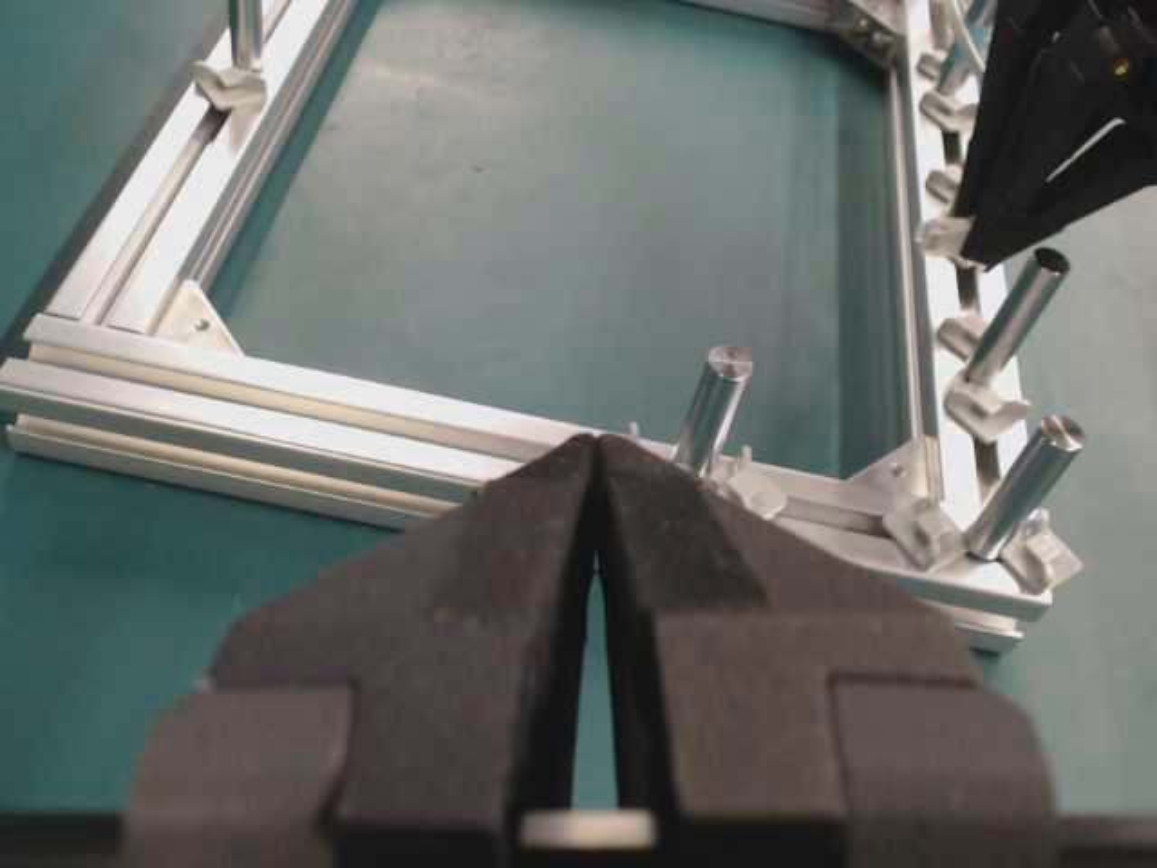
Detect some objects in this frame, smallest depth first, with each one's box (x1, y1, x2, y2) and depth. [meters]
- silver metal rod: [965, 416, 1085, 561], 0.299 m
- silver metal rod: [674, 345, 754, 476], 0.300 m
- aluminum extrusion frame: [0, 0, 1052, 651], 0.337 m
- silver metal rod: [964, 248, 1070, 385], 0.344 m
- silver metal rod: [936, 0, 996, 96], 0.469 m

